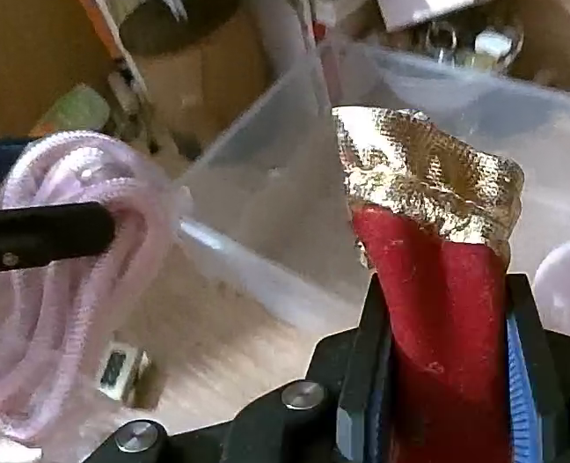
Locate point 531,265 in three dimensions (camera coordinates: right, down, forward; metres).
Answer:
(0.134, 0.021, 0.278)

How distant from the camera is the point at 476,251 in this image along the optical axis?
0.10 m

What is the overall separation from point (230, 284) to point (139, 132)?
20.1cm

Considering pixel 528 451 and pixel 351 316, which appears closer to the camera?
pixel 528 451

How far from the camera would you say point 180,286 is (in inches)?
13.66

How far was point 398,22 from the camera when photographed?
13.08 inches

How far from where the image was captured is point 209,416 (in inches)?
11.24

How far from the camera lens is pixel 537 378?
78 millimetres

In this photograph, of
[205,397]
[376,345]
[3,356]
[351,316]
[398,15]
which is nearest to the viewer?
[376,345]

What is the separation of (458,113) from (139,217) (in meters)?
0.21

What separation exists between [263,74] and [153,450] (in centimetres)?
34.3

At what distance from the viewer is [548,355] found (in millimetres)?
83

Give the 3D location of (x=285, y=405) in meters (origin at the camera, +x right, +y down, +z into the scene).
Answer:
(-0.001, 0.027, 0.083)

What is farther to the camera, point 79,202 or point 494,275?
point 79,202

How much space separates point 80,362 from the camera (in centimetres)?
18.1

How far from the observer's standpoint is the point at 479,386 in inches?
3.56

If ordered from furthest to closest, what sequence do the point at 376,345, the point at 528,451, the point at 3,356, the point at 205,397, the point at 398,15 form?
the point at 398,15 > the point at 205,397 > the point at 3,356 > the point at 376,345 > the point at 528,451

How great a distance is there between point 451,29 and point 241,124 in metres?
0.15

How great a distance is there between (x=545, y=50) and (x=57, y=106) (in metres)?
0.42

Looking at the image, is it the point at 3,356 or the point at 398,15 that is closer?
the point at 3,356

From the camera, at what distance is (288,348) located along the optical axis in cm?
29.7

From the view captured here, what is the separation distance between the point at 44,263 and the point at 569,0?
0.35 meters

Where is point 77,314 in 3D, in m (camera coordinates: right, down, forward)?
(-0.074, 0.030, 0.180)
